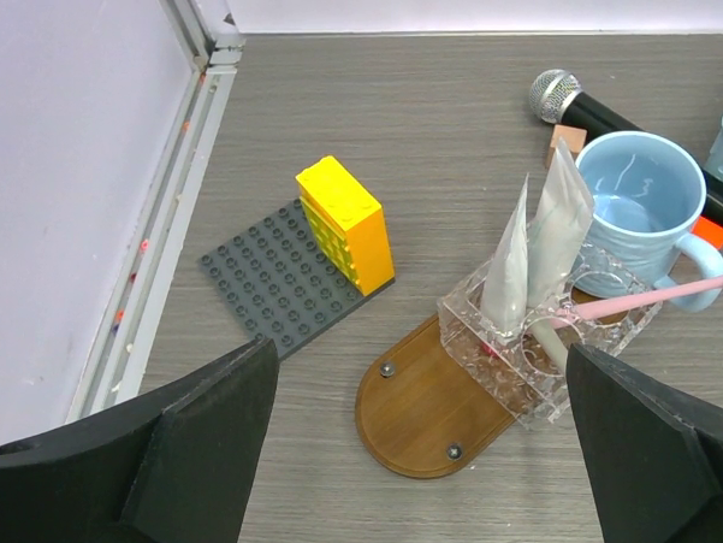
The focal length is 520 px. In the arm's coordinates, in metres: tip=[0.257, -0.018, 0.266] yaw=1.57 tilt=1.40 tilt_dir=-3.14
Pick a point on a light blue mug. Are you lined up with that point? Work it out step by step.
Light blue mug: pixel (641, 210)
Spot straight below the gripper: (438, 495)
Gap right in the image: about 0.172 m
Gap up in the image: about 0.210 m
Image right, in the arm's axes = (cos(yaw), sin(yaw)) = (cos(1.57), sin(1.57)) = (0.001, 1.000)
Image up, in the arm's axes = (-sin(yaw), cos(yaw)) = (-1.000, 0.001)
Move = gap right * image right + gap up * image up = 0.172 * (0.001, 1.000) + 0.210 * (-1.000, 0.001) = (-0.210, 0.172) m
Target = tip + move = (0.257, -0.018) + (-0.210, 0.172) = (0.047, 0.154) m
Distance to move = sqrt((-0.210)^2 + 0.172^2) = 0.271 m
Lined up (within 0.02 m)? 0.271 >= 0.02, so no
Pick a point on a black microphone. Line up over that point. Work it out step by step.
Black microphone: pixel (575, 106)
Spot straight below the gripper: (438, 495)
Gap right in the image: about 0.138 m
Gap up in the image: about 0.339 m
Image right, in the arm's axes = (cos(yaw), sin(yaw)) = (cos(1.57), sin(1.57)) = (0.001, 1.000)
Image up, in the arm's axes = (-sin(yaw), cos(yaw)) = (-1.000, 0.001)
Move = gap right * image right + gap up * image up = 0.138 * (0.001, 1.000) + 0.339 * (-1.000, 0.001) = (-0.339, 0.138) m
Target = tip + move = (0.257, -0.018) + (-0.339, 0.138) = (-0.082, 0.120) m
Distance to move = sqrt((-0.339)^2 + 0.138^2) = 0.366 m
Lined up before moving (within 0.02 m)? 0.366 >= 0.02, so no
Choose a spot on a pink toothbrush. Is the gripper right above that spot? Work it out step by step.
Pink toothbrush: pixel (691, 288)
Spot straight below the gripper: (438, 495)
Gap right in the image: about 0.142 m
Gap up in the image: about 0.082 m
Image right, in the arm's axes = (cos(yaw), sin(yaw)) = (cos(1.57), sin(1.57)) = (0.001, 1.000)
Image up, in the arm's axes = (-sin(yaw), cos(yaw)) = (-1.000, 0.001)
Move = gap right * image right + gap up * image up = 0.142 * (0.001, 1.000) + 0.082 * (-1.000, 0.001) = (-0.082, 0.142) m
Target = tip + move = (0.257, -0.018) + (-0.082, 0.142) = (0.175, 0.124) m
Distance to move = sqrt((-0.082)^2 + 0.142^2) = 0.164 m
Lined up (within 0.02 m)? 0.164 >= 0.02, so no
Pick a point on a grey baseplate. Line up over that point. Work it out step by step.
Grey baseplate: pixel (276, 284)
Spot straight below the gripper: (438, 495)
Gap right in the image: about -0.135 m
Gap up in the image: about 0.169 m
Image right, in the arm's axes = (cos(yaw), sin(yaw)) = (cos(1.57), sin(1.57)) = (0.001, 1.000)
Image up, in the arm's axes = (-sin(yaw), cos(yaw)) = (-1.000, 0.001)
Move = gap right * image right + gap up * image up = -0.135 * (0.001, 1.000) + 0.169 * (-1.000, 0.001) = (-0.169, -0.135) m
Target = tip + move = (0.257, -0.018) + (-0.169, -0.135) = (0.088, -0.153) m
Distance to move = sqrt((-0.169)^2 + (-0.135)^2) = 0.216 m
Lined up before moving (within 0.02 m)? 0.216 >= 0.02, so no
